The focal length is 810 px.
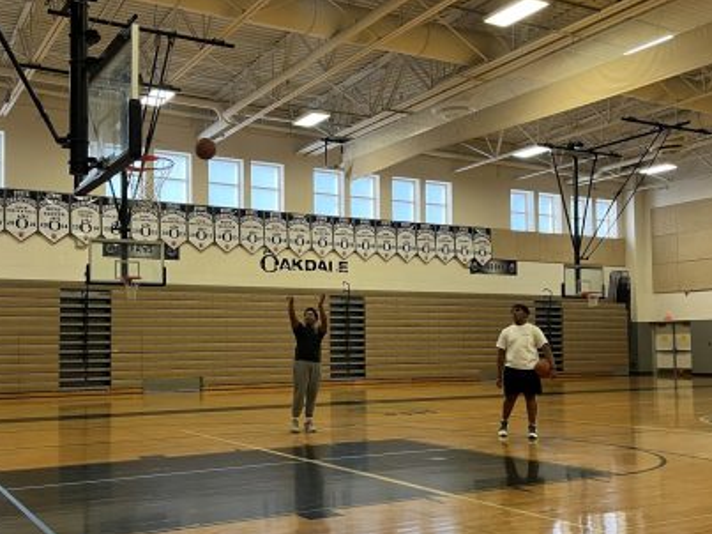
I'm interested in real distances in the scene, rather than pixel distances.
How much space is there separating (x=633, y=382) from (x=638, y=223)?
7.16 meters

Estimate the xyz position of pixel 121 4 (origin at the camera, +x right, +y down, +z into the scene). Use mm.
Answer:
(-3947, -4398, 13532)

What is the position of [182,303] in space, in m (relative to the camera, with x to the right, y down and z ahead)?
(-4.32, 0.90, 19.85)

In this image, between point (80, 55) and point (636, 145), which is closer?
point (80, 55)

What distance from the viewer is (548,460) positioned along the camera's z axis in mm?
7883

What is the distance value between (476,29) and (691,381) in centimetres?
1296

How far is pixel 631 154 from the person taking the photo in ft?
78.8

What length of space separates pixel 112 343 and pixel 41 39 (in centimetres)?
712

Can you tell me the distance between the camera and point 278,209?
2193cm

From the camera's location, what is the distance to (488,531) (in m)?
4.90

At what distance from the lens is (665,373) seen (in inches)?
1077

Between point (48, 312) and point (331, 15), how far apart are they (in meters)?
9.37

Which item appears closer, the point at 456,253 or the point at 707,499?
the point at 707,499

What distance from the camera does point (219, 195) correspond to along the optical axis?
21.0 meters

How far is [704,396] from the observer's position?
55.5 feet

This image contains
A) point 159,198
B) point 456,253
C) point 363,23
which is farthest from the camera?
point 456,253

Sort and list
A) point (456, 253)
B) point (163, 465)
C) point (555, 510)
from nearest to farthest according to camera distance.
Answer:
point (555, 510), point (163, 465), point (456, 253)

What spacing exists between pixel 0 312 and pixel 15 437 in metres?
8.58

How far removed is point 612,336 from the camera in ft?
88.2

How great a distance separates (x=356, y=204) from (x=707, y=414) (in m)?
12.3

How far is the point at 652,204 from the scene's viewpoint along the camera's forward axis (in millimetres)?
28060

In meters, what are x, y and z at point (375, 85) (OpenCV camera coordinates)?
(0.43, -4.20, 19.14)

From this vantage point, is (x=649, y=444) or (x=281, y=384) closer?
(x=649, y=444)
